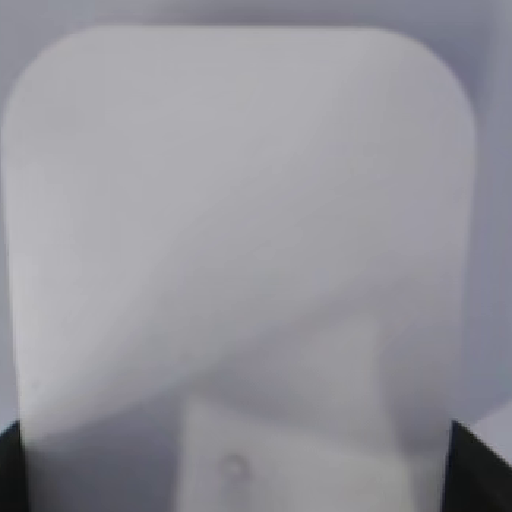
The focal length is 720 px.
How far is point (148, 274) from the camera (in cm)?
9.1
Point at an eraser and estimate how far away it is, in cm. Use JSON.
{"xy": [236, 280], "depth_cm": 9.2}
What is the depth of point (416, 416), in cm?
9.7
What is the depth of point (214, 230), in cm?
9.0
